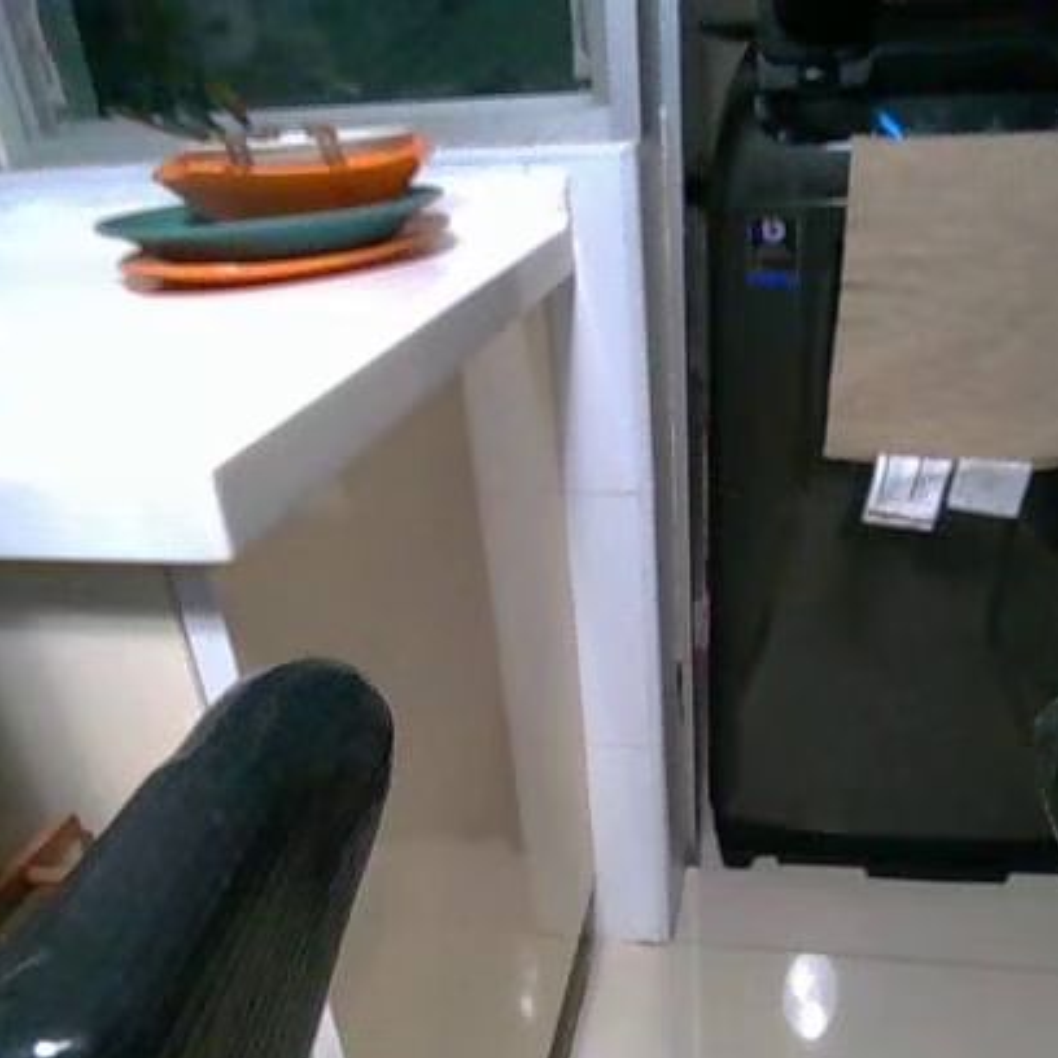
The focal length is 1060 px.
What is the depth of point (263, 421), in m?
0.400
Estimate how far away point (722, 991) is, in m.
1.117
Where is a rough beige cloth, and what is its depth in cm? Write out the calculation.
Position in the image: (1020, 265)
Endpoints: (1023, 460), (1029, 136)
Span in the image = √((1029 - 1023)² + (460 - 136)²) = 324 px
Physical span ≈ 27.5 cm
Depth = focal length × physical span / span in the image = 1060 × 27.5 / 324 = 90.0 cm
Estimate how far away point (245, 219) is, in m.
0.670
